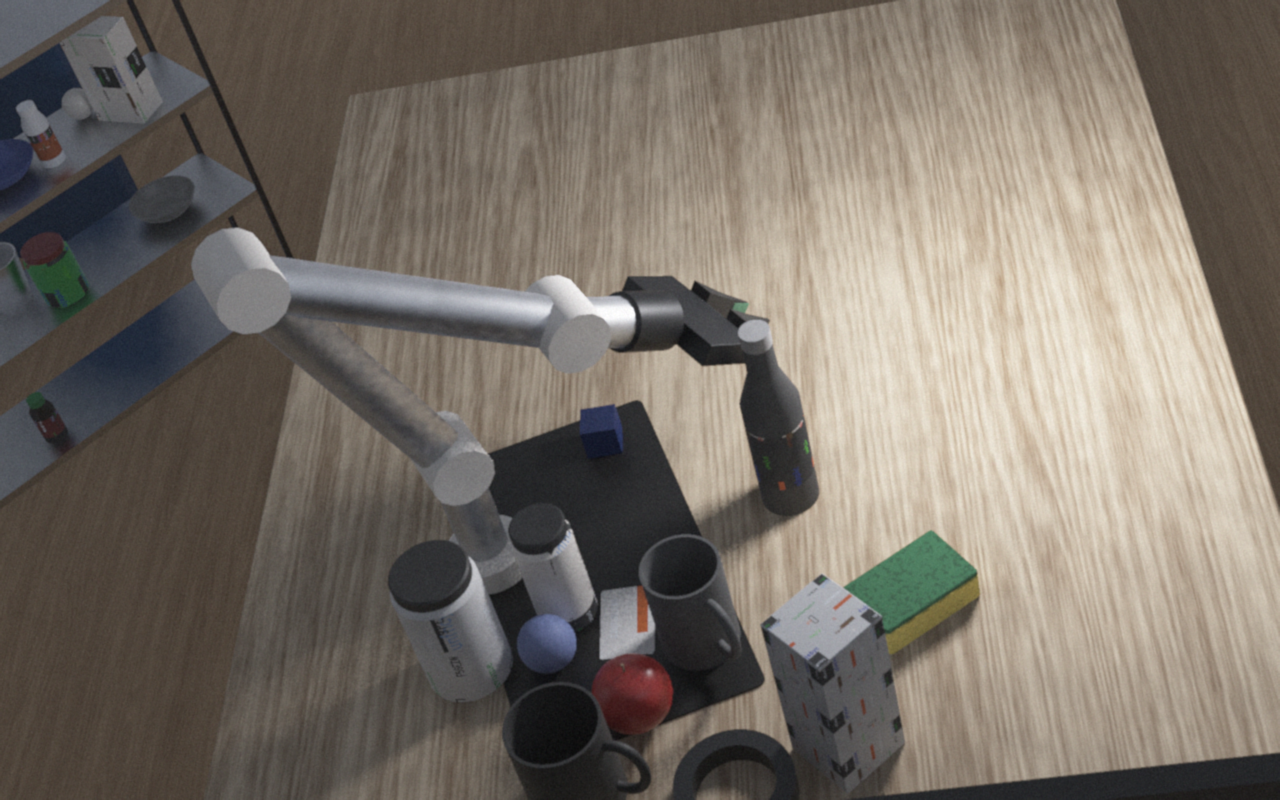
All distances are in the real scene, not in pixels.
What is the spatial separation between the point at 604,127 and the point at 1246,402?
112.4 cm

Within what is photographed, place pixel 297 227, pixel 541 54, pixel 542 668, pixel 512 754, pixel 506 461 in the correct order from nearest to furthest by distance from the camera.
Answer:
pixel 512 754
pixel 542 668
pixel 506 461
pixel 297 227
pixel 541 54

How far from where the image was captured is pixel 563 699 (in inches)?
65.25

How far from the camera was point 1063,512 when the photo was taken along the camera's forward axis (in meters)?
1.807

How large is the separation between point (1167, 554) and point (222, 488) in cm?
188.5

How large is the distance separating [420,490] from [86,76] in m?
1.461

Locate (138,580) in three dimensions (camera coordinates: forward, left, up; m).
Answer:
(3.068, 0.832, -0.299)

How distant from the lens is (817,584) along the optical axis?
1.569 m

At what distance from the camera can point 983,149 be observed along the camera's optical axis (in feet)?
7.310

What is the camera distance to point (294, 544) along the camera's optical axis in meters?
1.995

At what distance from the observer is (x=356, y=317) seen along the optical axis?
1603mm

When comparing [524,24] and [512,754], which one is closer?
[512,754]

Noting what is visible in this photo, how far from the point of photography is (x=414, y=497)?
2008 millimetres

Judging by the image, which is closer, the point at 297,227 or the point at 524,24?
the point at 297,227

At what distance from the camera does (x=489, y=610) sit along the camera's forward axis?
174.6cm

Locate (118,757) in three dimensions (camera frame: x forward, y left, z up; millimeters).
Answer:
(2807, 792, -543)

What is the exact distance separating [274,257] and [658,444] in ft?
1.816
